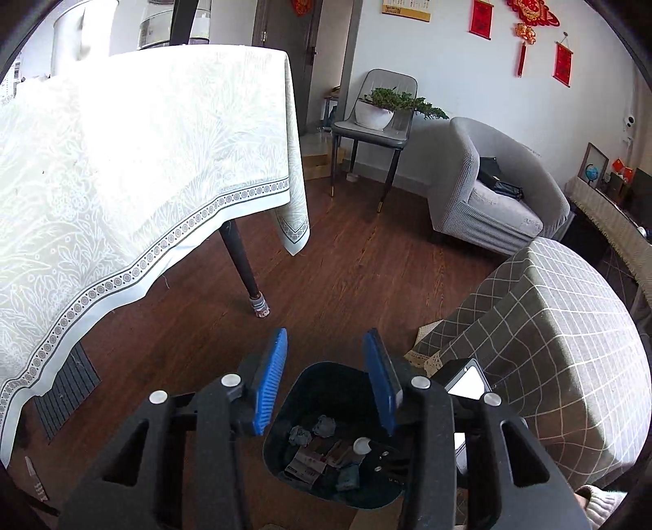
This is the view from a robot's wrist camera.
(1) For my depth test, please say which of the surface at x=254, y=451 and the surface at x=211, y=172 is the farther object.
1) the surface at x=211, y=172
2) the surface at x=254, y=451
Solution: 2)
(2) How much distance separates the camera from the surface at x=190, y=331?
1) 36.4 centimeters
2) 70.0 centimeters
Solution: 2)
(3) How much distance lies between the surface at x=369, y=236 and the surface at x=478, y=178, point to point?
1) 46.0 centimeters
2) 71.3 centimeters
Solution: 2)
(4) Estimate how far from the lens the surface at x=498, y=112 is.
1) 218.1 centimeters
2) 51.2 centimeters
3) 105.7 centimeters
Solution: 3)
